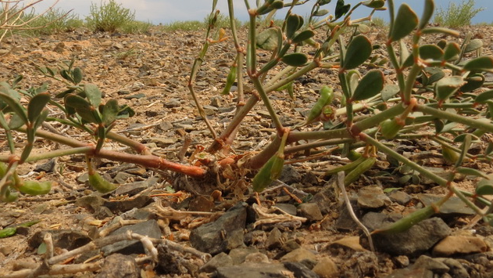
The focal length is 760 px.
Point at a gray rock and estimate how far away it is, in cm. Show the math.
Location: (412, 238)
Opposite edges: (375, 247), (450, 228)
Size in pixels = sqrt((450 - 375)^2 + (247 - 228)^2) = 77 px
Real size: about 3.0 cm
Depth = focal length * real size / size in pixels = 760 * 3.0 / 77 = 29.6 cm
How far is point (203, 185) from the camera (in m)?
0.357
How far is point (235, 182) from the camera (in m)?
0.350
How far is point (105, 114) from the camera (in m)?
0.292
